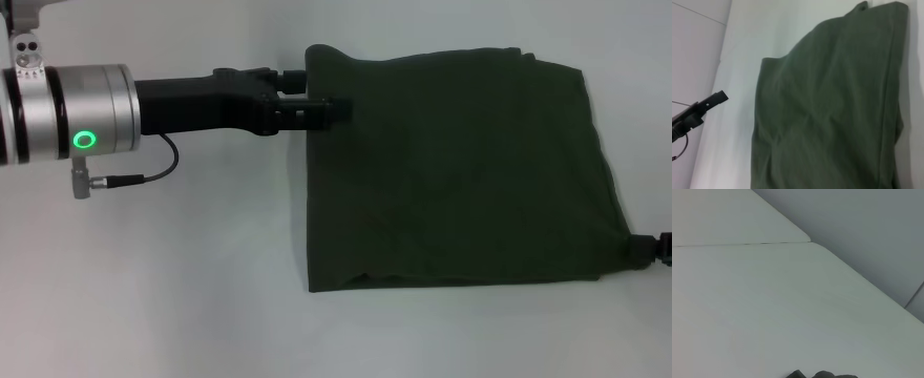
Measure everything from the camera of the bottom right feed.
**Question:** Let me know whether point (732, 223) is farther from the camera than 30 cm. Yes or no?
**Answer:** Yes.

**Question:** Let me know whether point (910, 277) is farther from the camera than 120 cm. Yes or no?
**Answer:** No.

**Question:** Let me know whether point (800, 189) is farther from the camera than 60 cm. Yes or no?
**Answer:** Yes.

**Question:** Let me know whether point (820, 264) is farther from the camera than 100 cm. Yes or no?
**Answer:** No.

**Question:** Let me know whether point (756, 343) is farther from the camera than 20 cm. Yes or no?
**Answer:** Yes.

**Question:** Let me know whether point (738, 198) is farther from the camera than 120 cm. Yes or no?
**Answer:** No.

